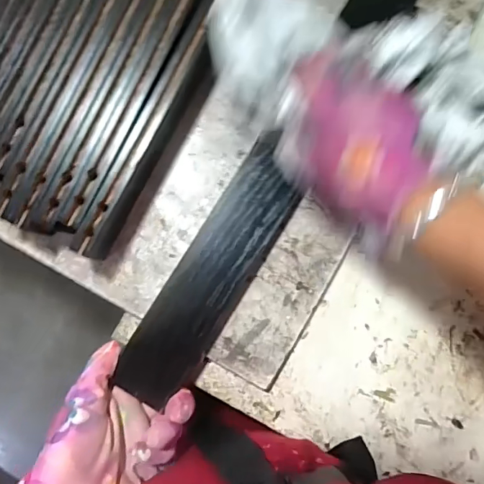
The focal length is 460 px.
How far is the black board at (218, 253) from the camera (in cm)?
35.9
